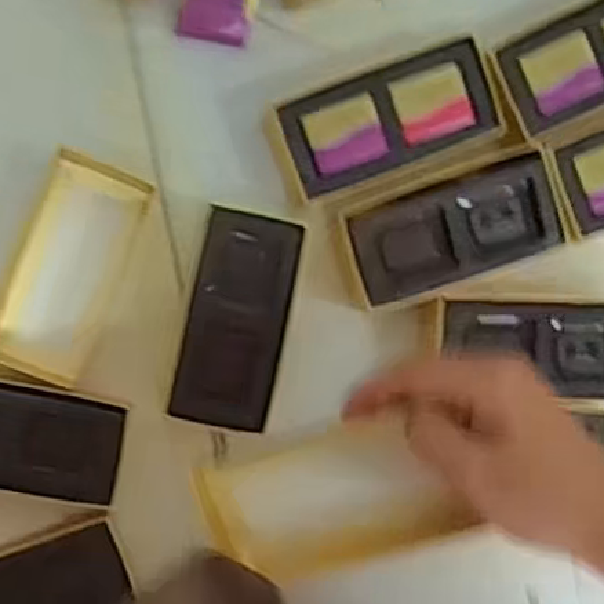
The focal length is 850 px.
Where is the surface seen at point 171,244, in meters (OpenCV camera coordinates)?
(-0.073, -0.032, 0.471)

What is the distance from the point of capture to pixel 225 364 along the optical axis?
442 mm

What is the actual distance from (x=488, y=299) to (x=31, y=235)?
248 millimetres

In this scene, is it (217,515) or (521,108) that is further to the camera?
(521,108)

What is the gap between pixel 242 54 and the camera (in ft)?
1.544

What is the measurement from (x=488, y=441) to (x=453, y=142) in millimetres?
192

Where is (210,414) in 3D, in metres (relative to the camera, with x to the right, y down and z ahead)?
(-0.048, 0.059, 0.439)

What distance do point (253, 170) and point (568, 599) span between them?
0.308 m

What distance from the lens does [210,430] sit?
468mm

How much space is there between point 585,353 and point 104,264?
10.44 inches

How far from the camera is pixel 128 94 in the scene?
1.511 ft

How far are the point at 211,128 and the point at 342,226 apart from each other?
91 mm

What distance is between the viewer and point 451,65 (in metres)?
0.471

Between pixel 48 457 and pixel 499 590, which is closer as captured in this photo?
pixel 48 457

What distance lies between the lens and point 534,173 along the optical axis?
476mm

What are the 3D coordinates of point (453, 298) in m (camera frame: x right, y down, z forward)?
(0.078, -0.001, 0.466)

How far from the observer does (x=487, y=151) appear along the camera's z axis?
0.472 metres

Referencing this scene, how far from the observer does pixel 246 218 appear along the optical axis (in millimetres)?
444

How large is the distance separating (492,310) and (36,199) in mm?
253

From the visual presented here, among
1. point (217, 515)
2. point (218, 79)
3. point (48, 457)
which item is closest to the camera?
point (217, 515)

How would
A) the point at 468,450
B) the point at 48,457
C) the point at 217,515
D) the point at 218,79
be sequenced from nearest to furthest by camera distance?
the point at 468,450, the point at 217,515, the point at 48,457, the point at 218,79

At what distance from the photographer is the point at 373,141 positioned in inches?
18.07
